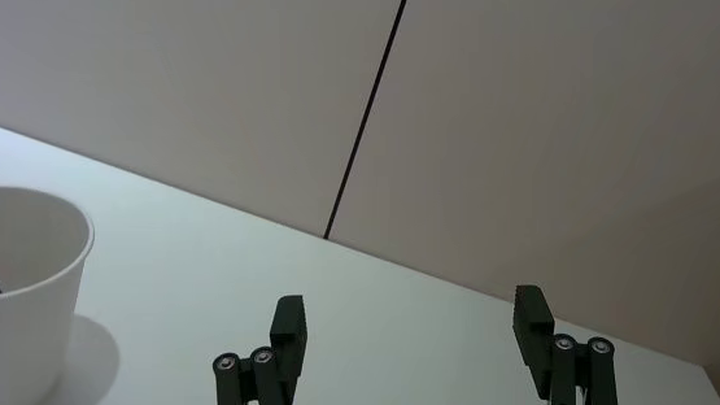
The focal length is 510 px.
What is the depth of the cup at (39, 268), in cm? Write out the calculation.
Physical size: about 12.5 cm
Opposite edges: (39, 191), (39, 401)
Size in pixels = 401 - 191 = 210 px
Distance = focal length * physical size / size in pixels = 510 * 12.5 / 210 = 30.4 cm
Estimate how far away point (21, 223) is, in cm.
29.6
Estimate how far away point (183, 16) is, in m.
0.445
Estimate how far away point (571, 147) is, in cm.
45.9
